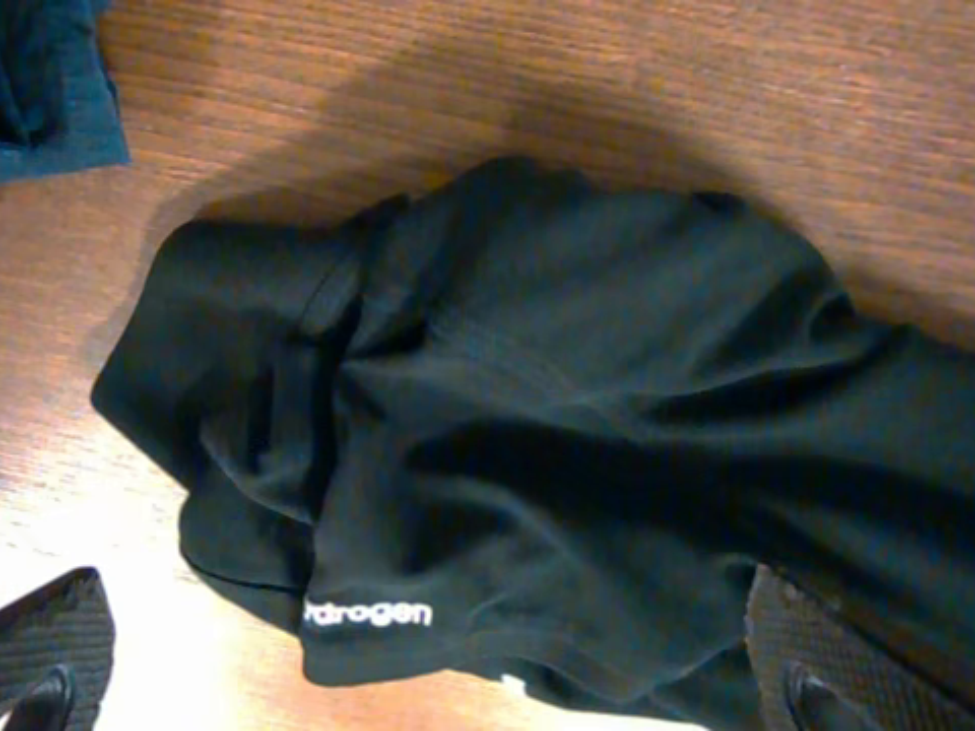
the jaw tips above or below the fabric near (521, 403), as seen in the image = below
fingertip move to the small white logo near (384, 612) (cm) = left: 1.6, down: 9.5, forward: 8.8
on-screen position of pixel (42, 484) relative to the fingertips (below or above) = above
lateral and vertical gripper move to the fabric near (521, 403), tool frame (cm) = right: 2.8, down: 3.1
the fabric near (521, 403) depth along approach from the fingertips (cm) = 11.4
